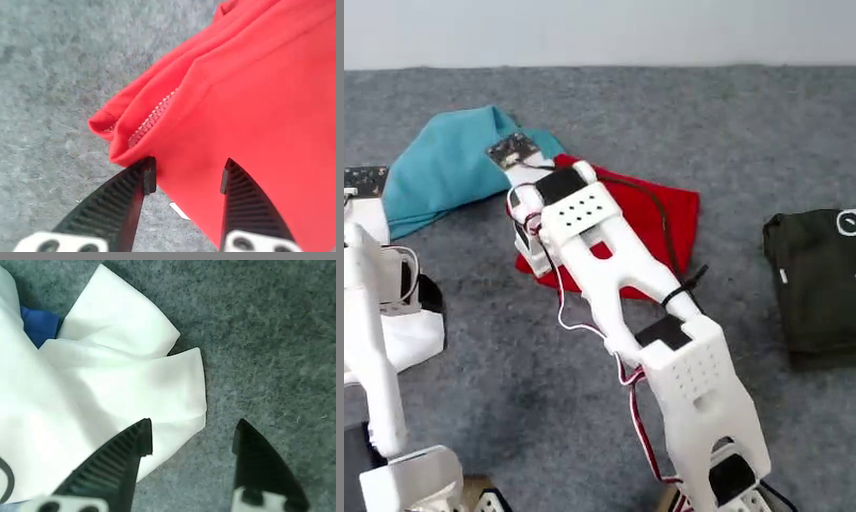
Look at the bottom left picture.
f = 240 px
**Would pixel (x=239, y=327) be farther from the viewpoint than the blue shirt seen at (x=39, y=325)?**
Yep.

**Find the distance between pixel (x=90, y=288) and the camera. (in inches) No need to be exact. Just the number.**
6

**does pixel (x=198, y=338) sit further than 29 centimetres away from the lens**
Nope.

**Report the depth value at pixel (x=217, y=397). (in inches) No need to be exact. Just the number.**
7

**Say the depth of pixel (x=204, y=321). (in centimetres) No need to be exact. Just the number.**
16

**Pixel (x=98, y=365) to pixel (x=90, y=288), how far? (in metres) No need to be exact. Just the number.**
0.05

